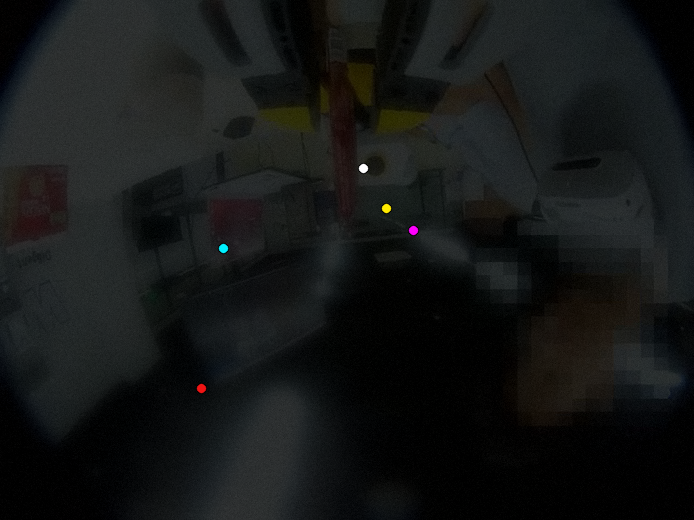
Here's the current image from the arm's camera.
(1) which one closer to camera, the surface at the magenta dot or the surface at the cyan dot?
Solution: the surface at the cyan dot
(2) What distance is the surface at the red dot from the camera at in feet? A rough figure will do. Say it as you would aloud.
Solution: six feet
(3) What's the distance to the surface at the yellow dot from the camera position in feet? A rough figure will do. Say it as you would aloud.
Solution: eighteen feet
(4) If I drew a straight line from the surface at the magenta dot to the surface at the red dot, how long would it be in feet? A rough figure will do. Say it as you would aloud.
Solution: eighteen feet
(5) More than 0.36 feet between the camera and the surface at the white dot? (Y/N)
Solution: Y
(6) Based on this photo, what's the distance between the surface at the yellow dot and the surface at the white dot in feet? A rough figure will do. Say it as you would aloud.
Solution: eighteen feet
